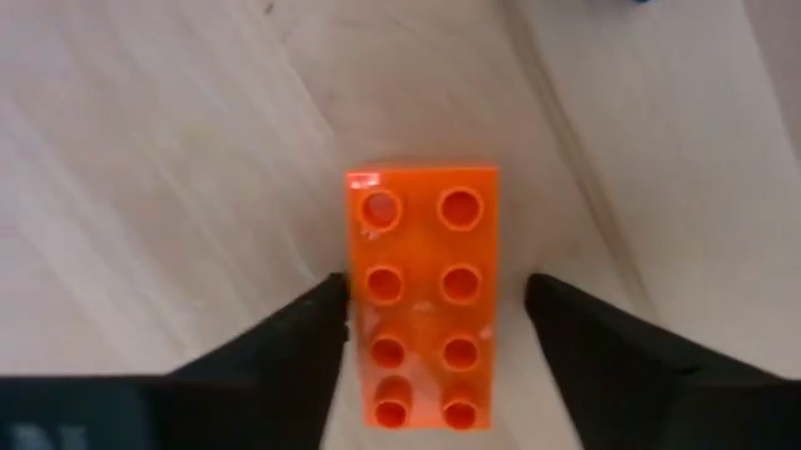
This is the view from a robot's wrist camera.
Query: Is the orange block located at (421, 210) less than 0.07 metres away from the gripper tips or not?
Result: Yes.
